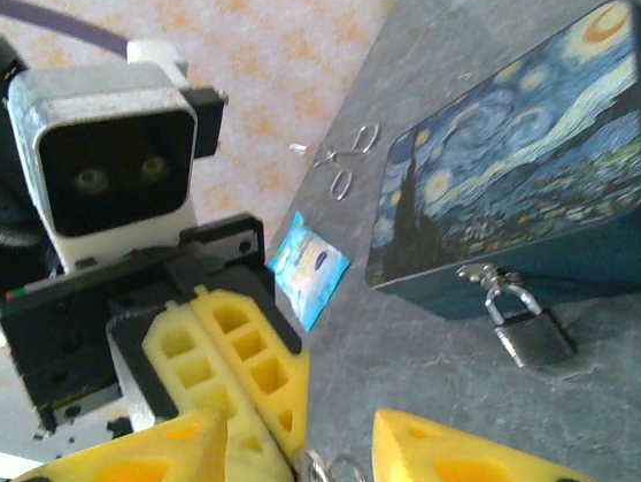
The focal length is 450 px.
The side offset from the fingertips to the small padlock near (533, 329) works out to 13cm right.
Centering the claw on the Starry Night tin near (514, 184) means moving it 11cm right and 1cm up.
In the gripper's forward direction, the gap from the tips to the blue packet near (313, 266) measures 41cm.
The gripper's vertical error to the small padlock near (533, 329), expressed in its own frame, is 7cm down.
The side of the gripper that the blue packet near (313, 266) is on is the right.
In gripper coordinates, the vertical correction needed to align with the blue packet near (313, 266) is 17cm down.
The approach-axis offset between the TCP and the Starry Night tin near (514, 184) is 15cm.
